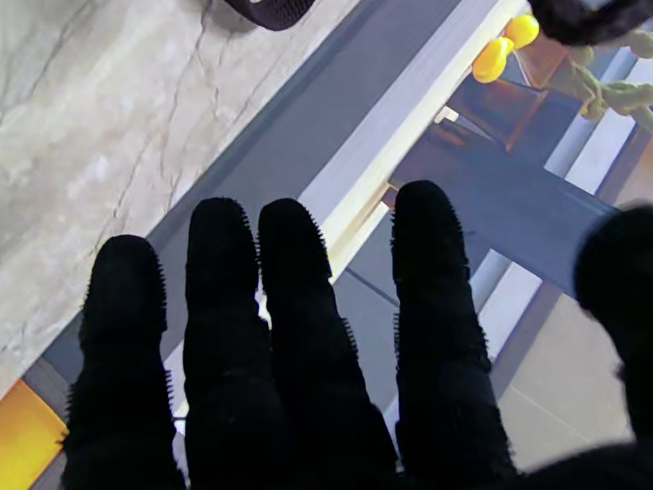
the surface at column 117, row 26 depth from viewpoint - 8.7 inches
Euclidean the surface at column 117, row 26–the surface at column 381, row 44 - 11.4 inches
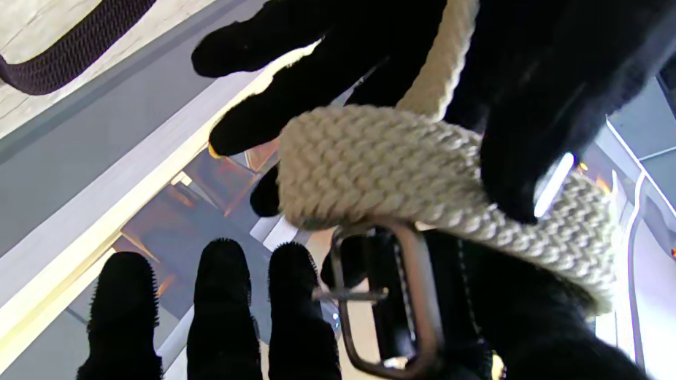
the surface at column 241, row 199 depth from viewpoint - 17.8 inches
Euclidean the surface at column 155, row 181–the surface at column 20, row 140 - 5.2 inches
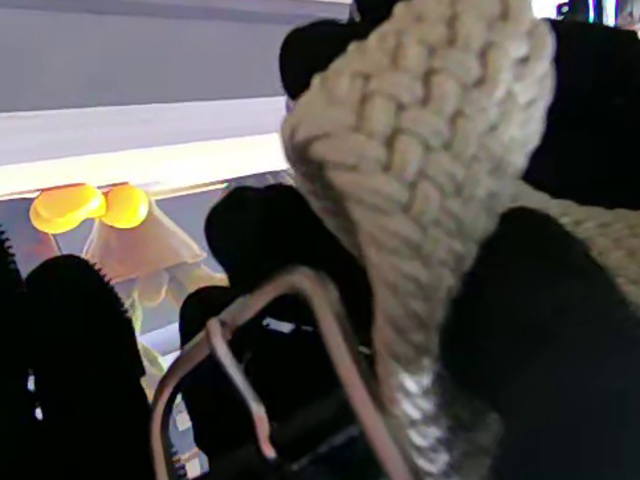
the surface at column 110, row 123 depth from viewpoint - 18.9 inches
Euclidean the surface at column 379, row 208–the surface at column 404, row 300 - 0.5 inches
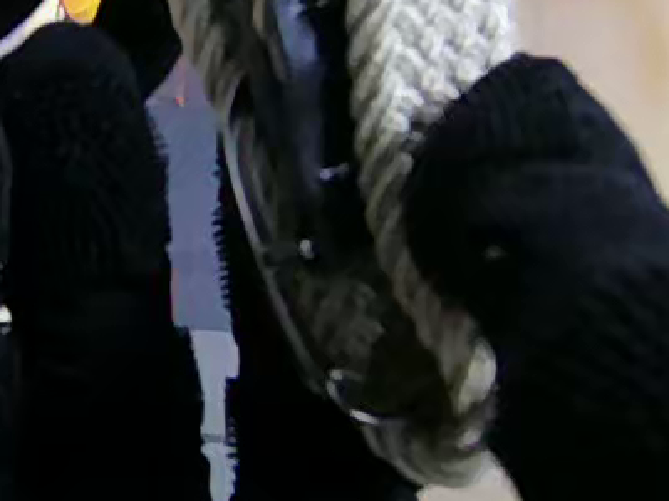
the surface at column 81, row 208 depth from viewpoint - 3.7 inches
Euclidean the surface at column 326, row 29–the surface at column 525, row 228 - 1.3 inches
